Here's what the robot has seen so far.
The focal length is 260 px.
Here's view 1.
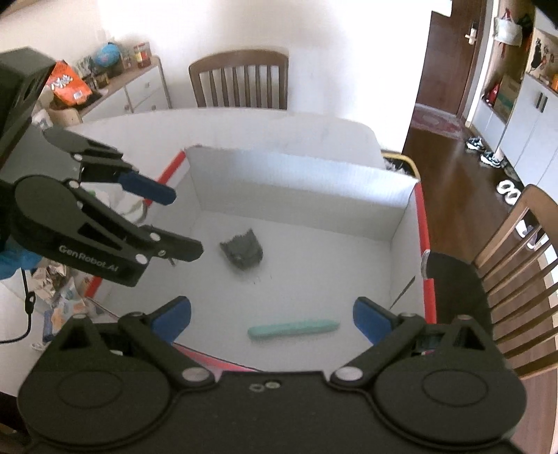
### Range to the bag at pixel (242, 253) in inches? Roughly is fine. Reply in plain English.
Seen from the camera, the bag at pixel (242, 253) lies at a depth of 11 inches.

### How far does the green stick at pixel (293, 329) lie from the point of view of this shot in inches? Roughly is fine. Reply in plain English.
The green stick at pixel (293, 329) is at a depth of 10 inches.

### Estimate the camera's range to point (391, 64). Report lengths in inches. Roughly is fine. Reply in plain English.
The z-distance from the camera to point (391, 64) is 31 inches.

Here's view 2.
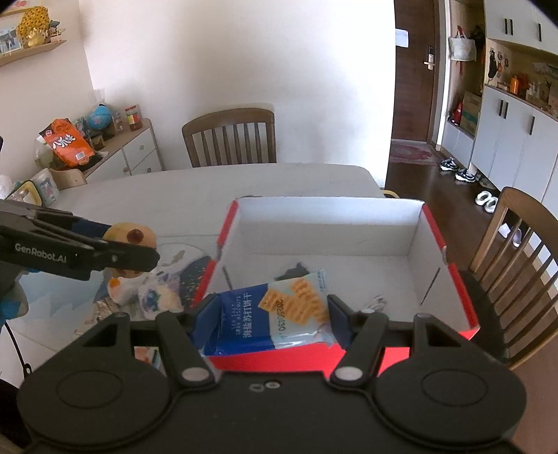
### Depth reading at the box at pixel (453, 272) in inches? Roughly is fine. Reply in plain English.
By my estimate, the box at pixel (453, 272) is 8 inches from the camera.

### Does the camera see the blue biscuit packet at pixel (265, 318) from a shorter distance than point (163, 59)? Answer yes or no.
yes

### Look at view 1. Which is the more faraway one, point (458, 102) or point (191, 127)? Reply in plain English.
Of point (458, 102) and point (191, 127), the more remote from the camera is point (458, 102).

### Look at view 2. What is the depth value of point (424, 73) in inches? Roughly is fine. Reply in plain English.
The estimated depth of point (424, 73) from the camera is 75 inches.

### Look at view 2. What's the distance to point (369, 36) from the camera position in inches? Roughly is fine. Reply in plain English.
Relative to the camera, point (369, 36) sits at a depth of 31 inches.

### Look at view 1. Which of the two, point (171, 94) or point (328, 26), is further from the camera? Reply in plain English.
Of point (171, 94) and point (328, 26), the one sitting further away is point (171, 94).

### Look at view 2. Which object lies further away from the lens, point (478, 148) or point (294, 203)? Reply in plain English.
In terms of distance to the camera, between point (478, 148) and point (294, 203) the larger belongs to point (478, 148).

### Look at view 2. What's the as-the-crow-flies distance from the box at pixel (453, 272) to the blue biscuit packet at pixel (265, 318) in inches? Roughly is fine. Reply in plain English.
The vector from the box at pixel (453, 272) to the blue biscuit packet at pixel (265, 318) has a length of 9 inches.

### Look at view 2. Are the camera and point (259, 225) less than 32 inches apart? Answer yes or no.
yes

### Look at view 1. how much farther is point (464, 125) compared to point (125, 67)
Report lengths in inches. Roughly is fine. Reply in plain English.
Seen from the camera, point (464, 125) lies further off than point (125, 67) by about 33 inches.

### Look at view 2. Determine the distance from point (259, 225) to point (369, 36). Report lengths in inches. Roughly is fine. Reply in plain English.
The distance from point (259, 225) to point (369, 36) is 40 inches.

